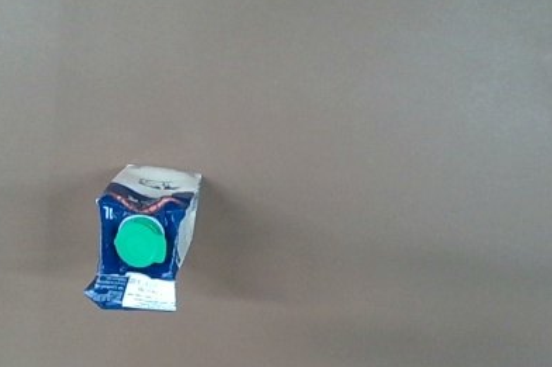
**Does the green cap at pixel (141, 243) measure less than 0.083 m from side to side?**
yes

**How far into the scene is the green cap at pixel (141, 243), counting from the camera?**
approximately 0.35 m

